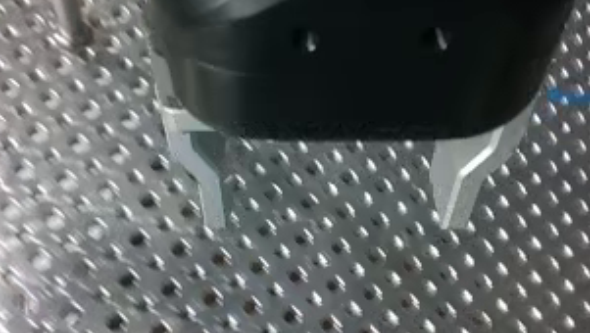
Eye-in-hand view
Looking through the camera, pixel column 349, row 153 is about 33.3 cm away.
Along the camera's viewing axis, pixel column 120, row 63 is 32.3 cm out.
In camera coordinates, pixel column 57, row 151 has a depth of 29.6 cm.
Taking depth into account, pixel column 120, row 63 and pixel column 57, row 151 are 6.0 cm apart.
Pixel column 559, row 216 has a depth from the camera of 34.6 cm.
